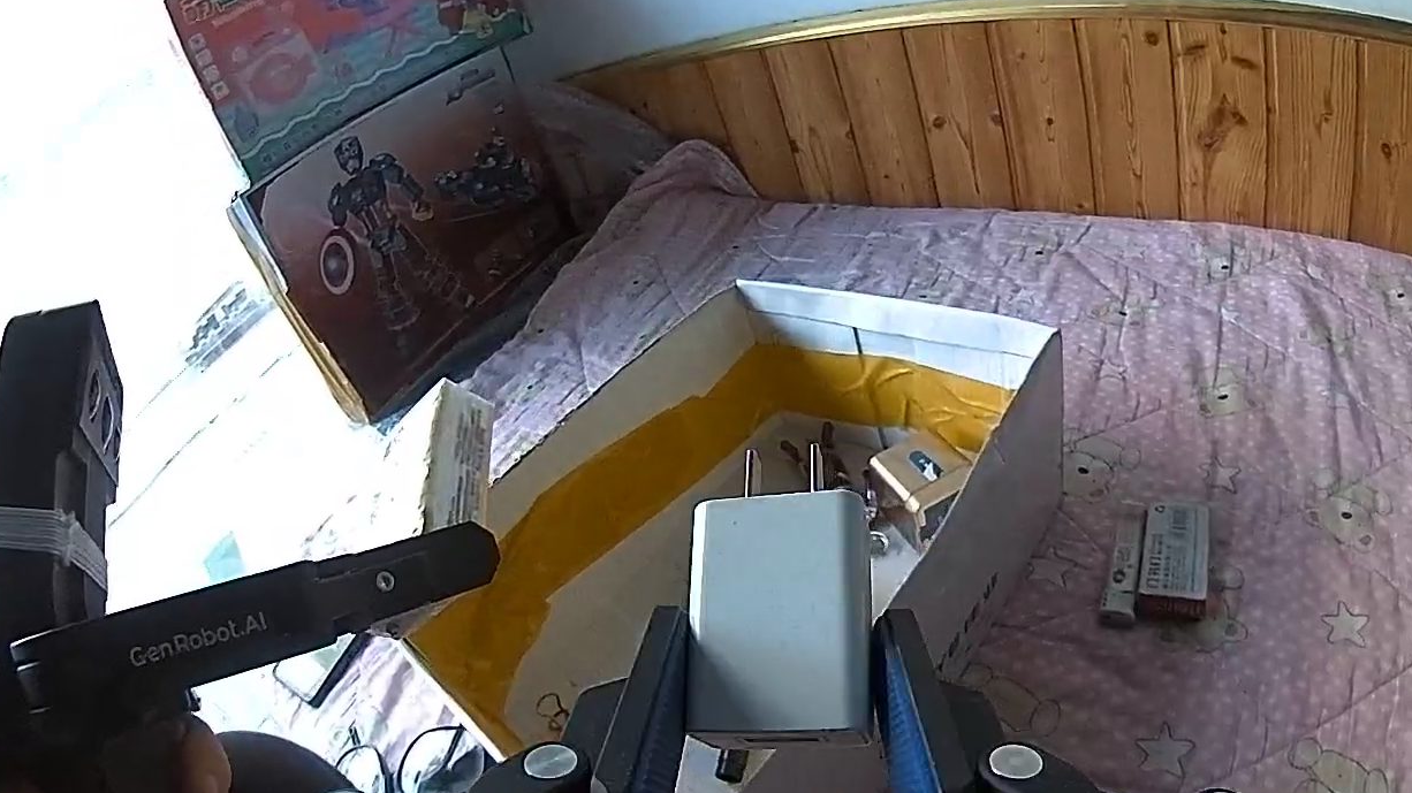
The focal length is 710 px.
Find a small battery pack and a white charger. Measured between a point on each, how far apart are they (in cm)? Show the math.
Small battery pack: pixel (1174, 555), depth: about 33.1 cm
White charger: pixel (777, 669), depth: about 10.8 cm
Gap across the image: about 21.1 cm
Depth gap = 33.1 - 10.8 = 22.3 cm
Total distance = sqrt(gap across the image^2 + depth gap^2) = sqrt(21.1^2 + 22.3^2) = 30.7 cm
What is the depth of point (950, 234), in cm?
69.8
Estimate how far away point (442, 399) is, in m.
0.218
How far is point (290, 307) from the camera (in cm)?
65.5
